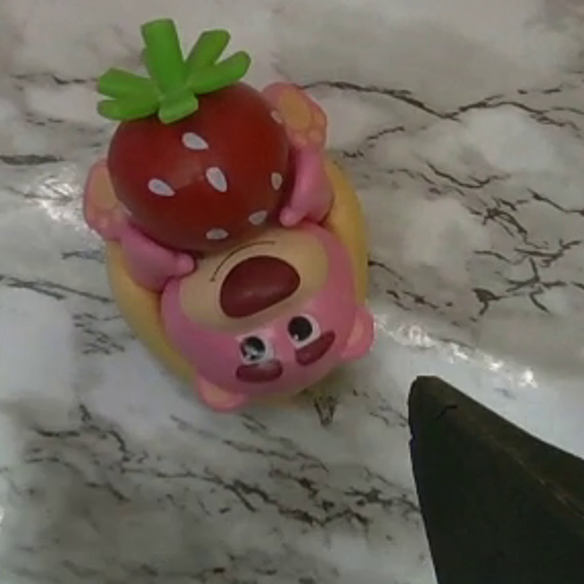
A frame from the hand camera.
### Tell me how wide the strawberry toy at (199, 162) is.
approx. 2.8 cm

### How far away from the viewer does the strawberry toy at (199, 162) sit?
approx. 12.6 cm

